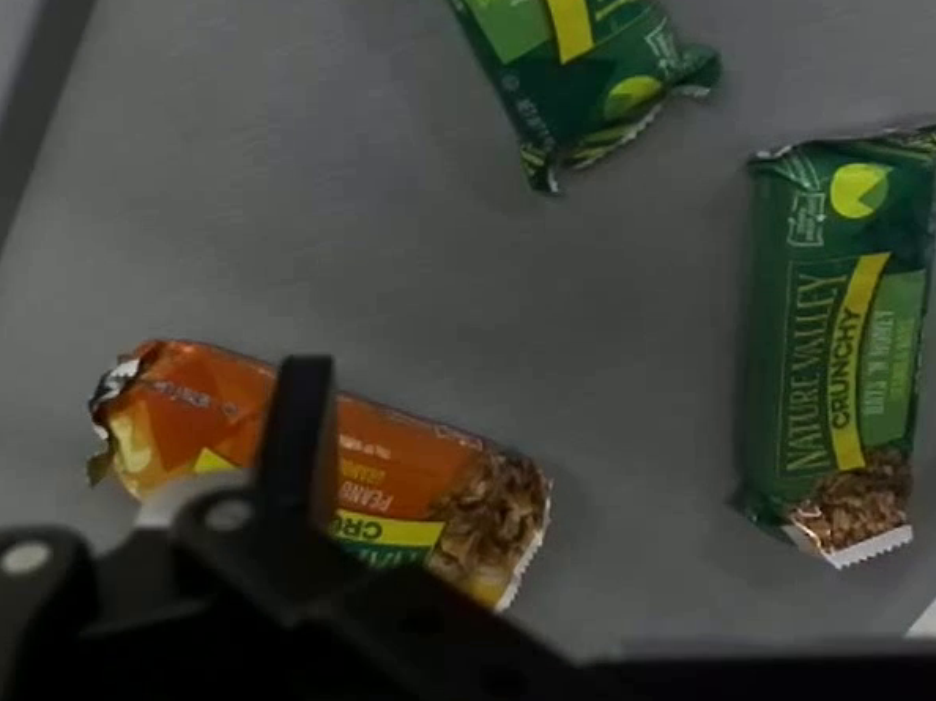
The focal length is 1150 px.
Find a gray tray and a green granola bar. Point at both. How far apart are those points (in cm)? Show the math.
Gray tray: pixel (226, 163), depth ≈ 27.7 cm
Green granola bar: pixel (842, 189), depth ≈ 27.3 cm
Offset across the image ≈ 14.7 cm
Depth offset = 27.7 - 27.3 = 0.4 cm
Straight-line distance = sqrt(offset across the image^2 + depth offset^2) = sqrt(14.7^2 + 0.4^2) = 14.7 cm
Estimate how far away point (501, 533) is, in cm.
31.3
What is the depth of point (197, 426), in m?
0.280
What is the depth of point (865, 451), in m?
0.311
